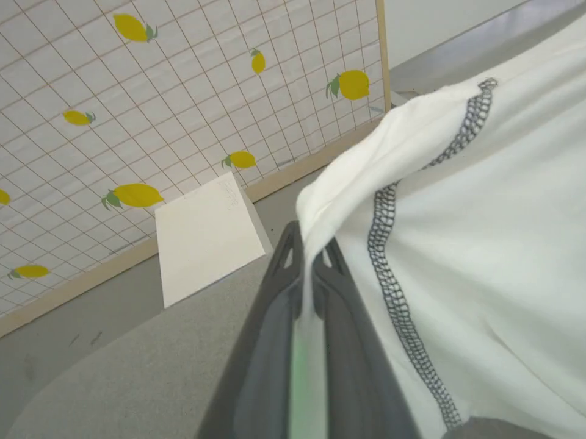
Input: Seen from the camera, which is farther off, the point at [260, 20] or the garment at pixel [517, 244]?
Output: the point at [260, 20]
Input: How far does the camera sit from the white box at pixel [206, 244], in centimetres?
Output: 66.0 cm
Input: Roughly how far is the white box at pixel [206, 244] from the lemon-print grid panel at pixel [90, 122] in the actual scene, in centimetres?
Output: 32.9 cm
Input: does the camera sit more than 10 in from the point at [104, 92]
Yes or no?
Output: yes
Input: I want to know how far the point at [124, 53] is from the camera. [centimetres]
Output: 51.9 cm
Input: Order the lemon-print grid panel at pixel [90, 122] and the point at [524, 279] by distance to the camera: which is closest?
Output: the point at [524, 279]
